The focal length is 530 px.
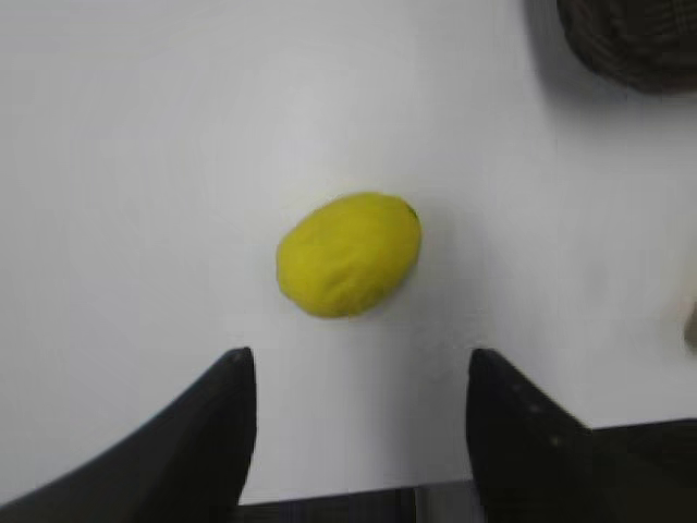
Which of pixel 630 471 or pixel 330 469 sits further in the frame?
pixel 330 469

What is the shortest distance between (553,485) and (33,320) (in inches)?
14.46

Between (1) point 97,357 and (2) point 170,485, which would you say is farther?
(1) point 97,357

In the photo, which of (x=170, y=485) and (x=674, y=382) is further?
(x=674, y=382)

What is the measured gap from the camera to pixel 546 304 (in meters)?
0.327

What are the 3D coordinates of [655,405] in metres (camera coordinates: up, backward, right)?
(-0.097, -0.326, 0.183)

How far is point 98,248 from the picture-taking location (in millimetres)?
347

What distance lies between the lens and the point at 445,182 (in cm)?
32.6

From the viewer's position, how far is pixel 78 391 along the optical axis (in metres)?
0.355

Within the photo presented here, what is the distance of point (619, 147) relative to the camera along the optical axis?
0.316m

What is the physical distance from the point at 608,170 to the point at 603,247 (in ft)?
0.150

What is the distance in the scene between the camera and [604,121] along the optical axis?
1.037 feet

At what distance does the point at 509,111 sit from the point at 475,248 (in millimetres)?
84

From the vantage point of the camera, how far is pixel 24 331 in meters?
0.355

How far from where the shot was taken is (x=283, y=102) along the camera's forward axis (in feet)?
1.083

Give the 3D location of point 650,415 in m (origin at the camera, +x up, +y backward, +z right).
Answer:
(-0.103, -0.327, 0.181)

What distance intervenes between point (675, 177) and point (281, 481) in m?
0.306
